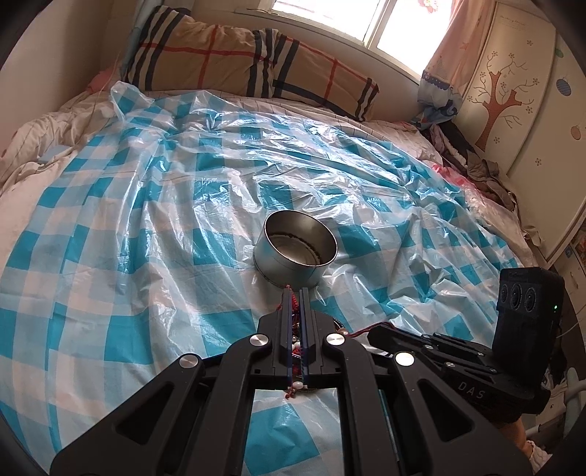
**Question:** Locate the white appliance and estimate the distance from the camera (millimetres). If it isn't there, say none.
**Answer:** none

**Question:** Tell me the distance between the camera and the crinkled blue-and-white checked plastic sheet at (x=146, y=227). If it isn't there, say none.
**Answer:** around 247 mm

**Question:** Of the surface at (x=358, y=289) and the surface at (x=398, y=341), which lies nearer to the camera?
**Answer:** the surface at (x=398, y=341)

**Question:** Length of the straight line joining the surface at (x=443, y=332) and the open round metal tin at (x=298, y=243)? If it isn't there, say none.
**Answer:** around 266 mm

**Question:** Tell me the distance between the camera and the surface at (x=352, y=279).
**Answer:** around 309 mm

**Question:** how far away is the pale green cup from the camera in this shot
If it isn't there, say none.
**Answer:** none

